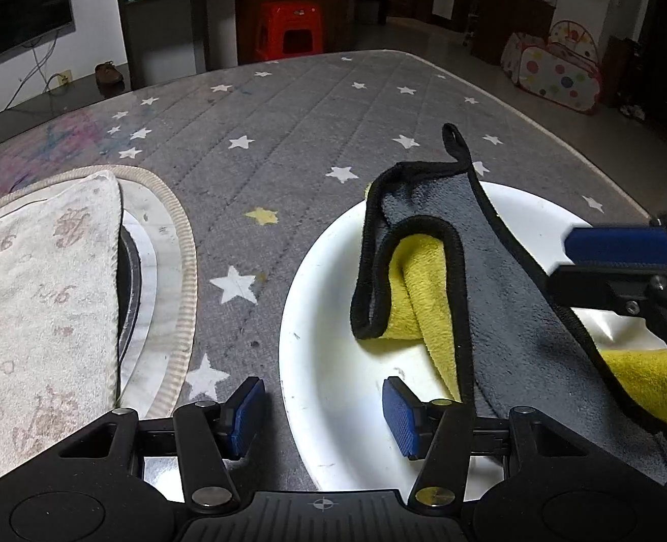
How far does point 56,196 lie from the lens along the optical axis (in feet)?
0.876

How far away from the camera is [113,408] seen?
153 millimetres

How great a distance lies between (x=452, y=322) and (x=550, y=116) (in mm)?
2895

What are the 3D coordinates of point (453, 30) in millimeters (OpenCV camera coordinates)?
(1508, -3049, 3920)

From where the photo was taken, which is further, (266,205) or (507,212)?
(266,205)

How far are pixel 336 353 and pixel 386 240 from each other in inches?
2.12

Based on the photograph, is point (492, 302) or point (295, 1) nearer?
point (492, 302)

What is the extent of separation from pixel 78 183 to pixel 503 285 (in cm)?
33.4

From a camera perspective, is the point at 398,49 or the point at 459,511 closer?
the point at 459,511

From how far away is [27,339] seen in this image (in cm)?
17.5

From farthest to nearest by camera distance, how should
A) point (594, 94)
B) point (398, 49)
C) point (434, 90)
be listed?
point (398, 49) → point (594, 94) → point (434, 90)

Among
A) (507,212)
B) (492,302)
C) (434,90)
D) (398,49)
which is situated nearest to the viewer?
(492,302)

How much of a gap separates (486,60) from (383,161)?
370.6 centimetres

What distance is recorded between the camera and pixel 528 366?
0.155m

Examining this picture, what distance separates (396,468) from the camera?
5.47 inches

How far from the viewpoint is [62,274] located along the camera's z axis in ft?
0.691

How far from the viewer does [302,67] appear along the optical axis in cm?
47.9

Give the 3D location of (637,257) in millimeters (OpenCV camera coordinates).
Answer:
(130, -8, 124)

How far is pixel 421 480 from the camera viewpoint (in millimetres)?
65

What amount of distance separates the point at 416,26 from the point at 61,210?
15.832 ft

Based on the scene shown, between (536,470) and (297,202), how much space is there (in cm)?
23.2

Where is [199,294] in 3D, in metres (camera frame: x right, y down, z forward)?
(-0.076, 0.013, 0.206)

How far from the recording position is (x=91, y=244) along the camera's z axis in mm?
230
